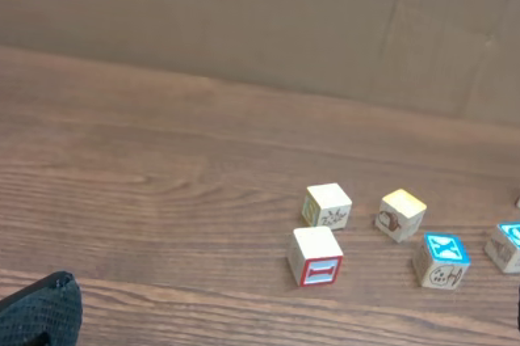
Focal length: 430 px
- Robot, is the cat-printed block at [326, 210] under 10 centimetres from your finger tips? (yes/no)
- no
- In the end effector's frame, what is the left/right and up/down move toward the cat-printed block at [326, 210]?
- right 2.4 centimetres, down 13.1 centimetres
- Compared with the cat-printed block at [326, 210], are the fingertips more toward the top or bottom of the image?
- bottom
